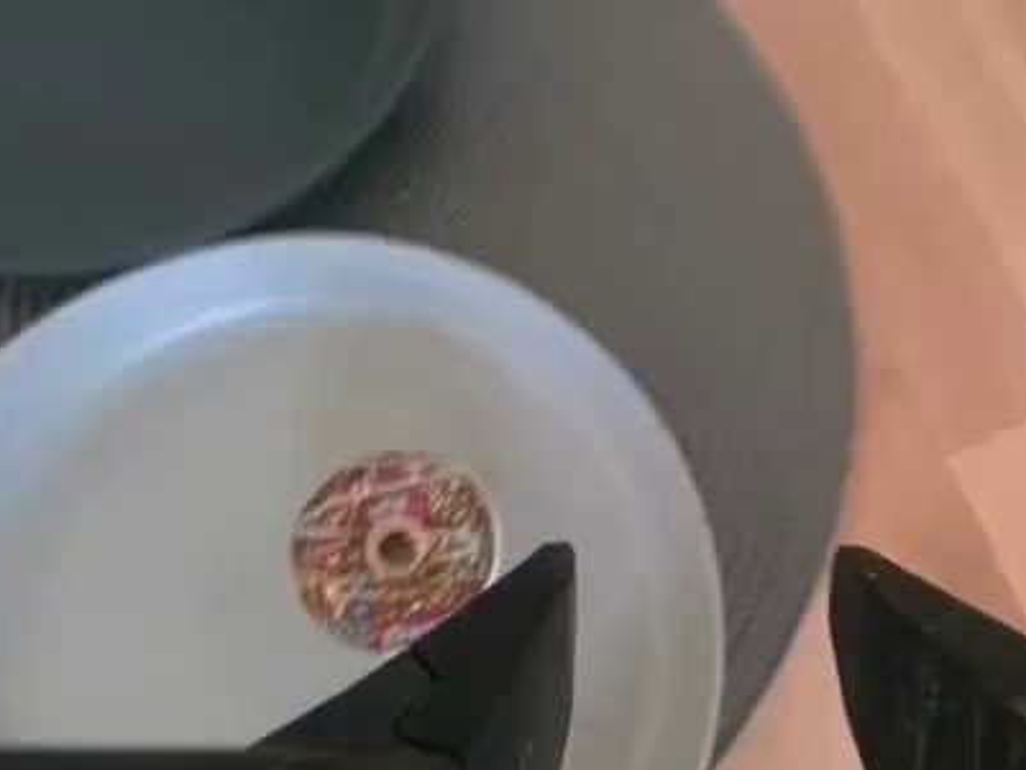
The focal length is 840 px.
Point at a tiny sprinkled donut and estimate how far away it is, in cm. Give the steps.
Pixel: (392, 533)
Endpoints: (305, 603), (480, 487)
Apparent span = √((480 − 305)² + (603 − 487)²) = 210 px
True span ≈ 4.7 cm
Distance from the camera = focal length × true span / apparent span = 840 × 4.7 / 210 = 18.8 cm
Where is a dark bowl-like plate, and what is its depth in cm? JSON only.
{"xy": [57, 136], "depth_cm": 23.4}
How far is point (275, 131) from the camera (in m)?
0.24
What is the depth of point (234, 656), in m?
0.20
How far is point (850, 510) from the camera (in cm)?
22.6
